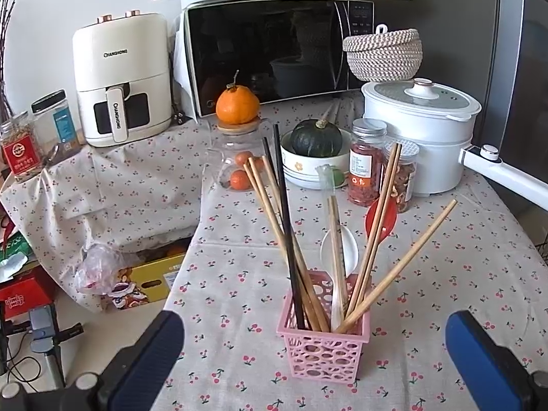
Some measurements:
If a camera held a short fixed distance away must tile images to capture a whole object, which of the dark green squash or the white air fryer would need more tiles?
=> The white air fryer.
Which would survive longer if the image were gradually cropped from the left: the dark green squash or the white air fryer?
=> The dark green squash.
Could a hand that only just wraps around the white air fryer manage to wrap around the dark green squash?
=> Yes.
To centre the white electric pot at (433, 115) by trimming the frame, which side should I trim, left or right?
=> Left.
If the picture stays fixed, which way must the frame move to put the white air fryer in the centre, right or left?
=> Left.
